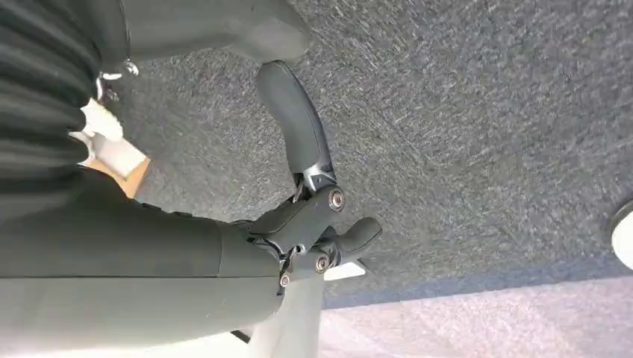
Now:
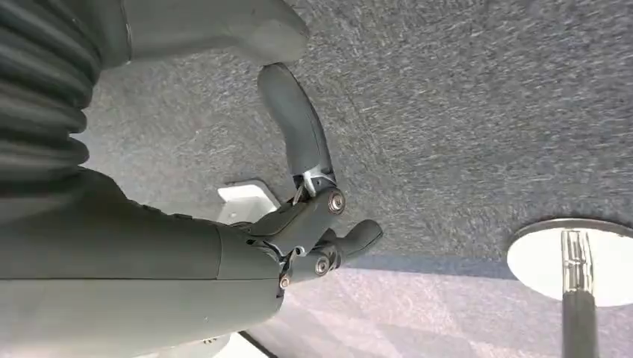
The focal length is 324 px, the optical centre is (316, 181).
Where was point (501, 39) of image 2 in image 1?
[524, 3]
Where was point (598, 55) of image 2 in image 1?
out of view
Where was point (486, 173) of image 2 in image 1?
[552, 153]
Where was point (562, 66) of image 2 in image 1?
[607, 7]
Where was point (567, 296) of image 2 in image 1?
out of view
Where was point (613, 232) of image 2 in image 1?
out of view
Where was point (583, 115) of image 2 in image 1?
out of view
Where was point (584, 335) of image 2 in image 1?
out of view
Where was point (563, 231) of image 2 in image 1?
out of view
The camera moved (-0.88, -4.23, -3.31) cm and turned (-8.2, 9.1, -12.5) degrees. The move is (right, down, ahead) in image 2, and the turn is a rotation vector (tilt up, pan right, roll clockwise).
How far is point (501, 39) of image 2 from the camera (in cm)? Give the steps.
In image 1: (524, 3)
Lens distortion: small
Corrected for the turn = (524, 3) rotated by (8.2, -9.1, 12.5) degrees = (507, 4)
Disparity in y = 4 - 39 = -35 px
Pixels from centre = 4 - 181 = -177 px
Depth = (focal length * move down - pixels from centre * move ahead) / disparity = (324 * (-4.23) - (-177) * (-3.31)) / (-35) = (-1370.52 - 585.87) / (-35) = -1956.39 / (-35) = 55.9 cm
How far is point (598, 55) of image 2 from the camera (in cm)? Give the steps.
In image 1: out of view, so can't triangulate
Depth ≈ 52.2 cm
